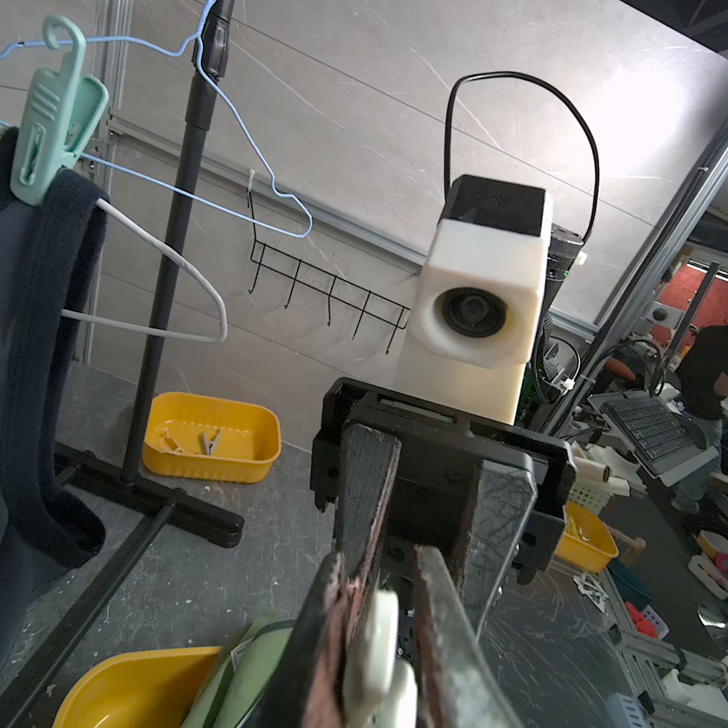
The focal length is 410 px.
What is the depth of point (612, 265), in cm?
78.9
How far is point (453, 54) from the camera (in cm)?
68.2
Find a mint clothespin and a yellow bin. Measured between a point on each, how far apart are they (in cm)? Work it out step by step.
Mint clothespin: pixel (64, 99), depth ≈ 16.4 cm
Yellow bin: pixel (186, 418), depth ≈ 83.3 cm
Offset across the image ≈ 35.5 cm
Depth offset = 83.3 − 16.4 = 66.9 cm
Total distance = √(offset across the image² + depth offset²) = √(35.5² + 66.9²) = 75.7 cm
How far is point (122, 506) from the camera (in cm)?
64.2
